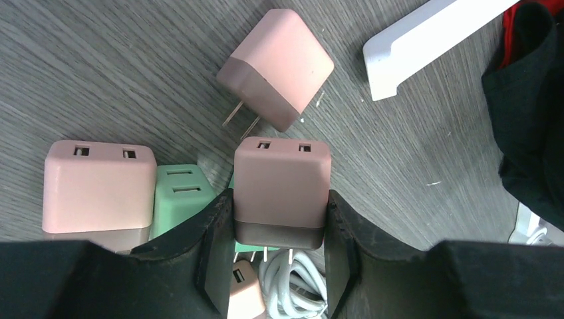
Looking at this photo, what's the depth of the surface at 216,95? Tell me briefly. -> Maybe 149 mm.
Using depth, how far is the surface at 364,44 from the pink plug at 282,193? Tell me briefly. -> They're about 117 mm apart.
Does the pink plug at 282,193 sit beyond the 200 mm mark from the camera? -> Nope.
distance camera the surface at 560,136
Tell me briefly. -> Roughly 270 mm from the viewpoint.
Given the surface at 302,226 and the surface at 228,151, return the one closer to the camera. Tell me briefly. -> The surface at 302,226 is closest.
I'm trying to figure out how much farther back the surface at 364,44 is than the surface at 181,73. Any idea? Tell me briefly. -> About 43 mm.
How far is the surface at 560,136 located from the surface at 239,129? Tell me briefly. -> Looks like 307 mm.
